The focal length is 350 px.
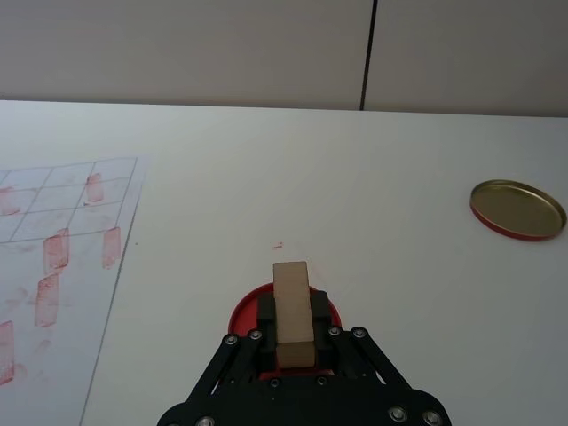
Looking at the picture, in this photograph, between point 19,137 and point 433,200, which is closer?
point 433,200

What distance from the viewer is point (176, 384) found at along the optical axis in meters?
0.196

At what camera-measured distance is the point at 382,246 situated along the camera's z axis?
25.9cm

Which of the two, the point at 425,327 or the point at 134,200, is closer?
the point at 425,327

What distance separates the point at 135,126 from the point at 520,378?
0.387 m

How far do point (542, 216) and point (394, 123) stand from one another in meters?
0.159

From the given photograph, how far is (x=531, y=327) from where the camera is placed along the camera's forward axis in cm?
21.5

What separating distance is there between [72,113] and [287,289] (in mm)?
361

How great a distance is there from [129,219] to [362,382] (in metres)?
0.232

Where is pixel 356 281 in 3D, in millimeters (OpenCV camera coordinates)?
(50, 47, 240)

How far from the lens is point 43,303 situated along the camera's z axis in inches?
9.10

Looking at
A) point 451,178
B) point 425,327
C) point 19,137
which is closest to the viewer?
point 425,327

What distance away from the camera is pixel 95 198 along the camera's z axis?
29.7 cm

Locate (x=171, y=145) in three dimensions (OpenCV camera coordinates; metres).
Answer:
(-0.111, -0.066, 0.345)

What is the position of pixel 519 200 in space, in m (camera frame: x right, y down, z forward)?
(0.191, -0.010, 0.281)

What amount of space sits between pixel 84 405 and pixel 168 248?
109 millimetres

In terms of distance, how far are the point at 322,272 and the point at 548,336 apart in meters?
0.142

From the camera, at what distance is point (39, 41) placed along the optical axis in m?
0.382

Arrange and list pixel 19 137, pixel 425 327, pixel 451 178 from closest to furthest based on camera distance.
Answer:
pixel 425 327 < pixel 451 178 < pixel 19 137

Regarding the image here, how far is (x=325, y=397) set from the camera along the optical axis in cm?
10.5

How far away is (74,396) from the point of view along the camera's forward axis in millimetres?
192

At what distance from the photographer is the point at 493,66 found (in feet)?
1.139
